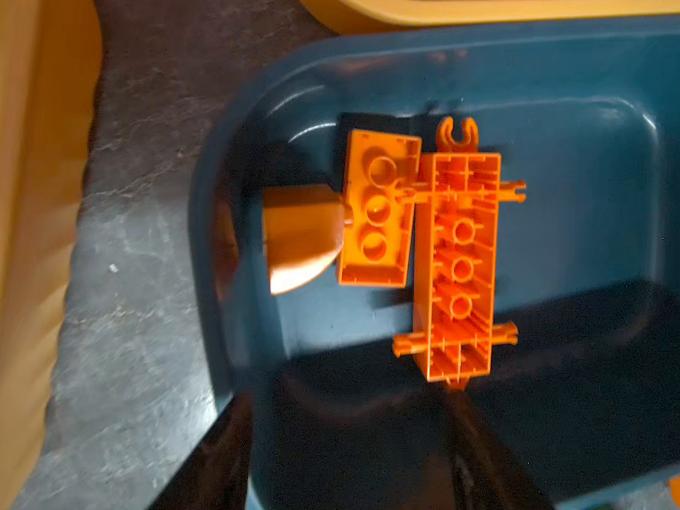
Would an arrow drawn from the gripper pointing away from the long orange beam at column 459, row 264 aim to the right or left?
Left

Which way should the wrist camera pan, left or right, to push the long orange beam at column 459, row 264 out of the image soonest?
Left

